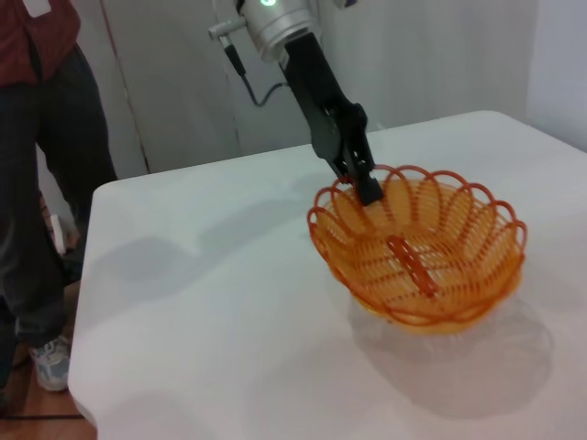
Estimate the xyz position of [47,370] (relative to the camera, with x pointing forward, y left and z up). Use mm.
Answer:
(1545, 695, -411)

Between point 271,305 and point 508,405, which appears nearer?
point 508,405

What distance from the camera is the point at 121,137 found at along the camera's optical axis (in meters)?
1.98

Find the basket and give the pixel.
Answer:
(420, 246)

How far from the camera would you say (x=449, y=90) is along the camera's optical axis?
1086 millimetres

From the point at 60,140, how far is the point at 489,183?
3.497ft

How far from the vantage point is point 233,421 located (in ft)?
1.25

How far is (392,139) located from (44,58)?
79.1 centimetres

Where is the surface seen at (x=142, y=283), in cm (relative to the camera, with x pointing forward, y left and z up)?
(53.6, 15.1, -6.0)

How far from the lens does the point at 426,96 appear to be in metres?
1.20

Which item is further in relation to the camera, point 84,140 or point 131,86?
point 131,86

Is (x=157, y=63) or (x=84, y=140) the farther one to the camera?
(x=157, y=63)

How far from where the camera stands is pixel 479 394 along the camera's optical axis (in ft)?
1.27

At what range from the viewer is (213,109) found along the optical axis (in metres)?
1.99

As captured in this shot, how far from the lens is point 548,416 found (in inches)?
14.48

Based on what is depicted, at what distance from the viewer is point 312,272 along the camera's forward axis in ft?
1.74

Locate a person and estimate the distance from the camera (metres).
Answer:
(20, 174), 1.244 metres

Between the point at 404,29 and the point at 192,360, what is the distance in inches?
39.86

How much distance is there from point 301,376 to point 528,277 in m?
0.23
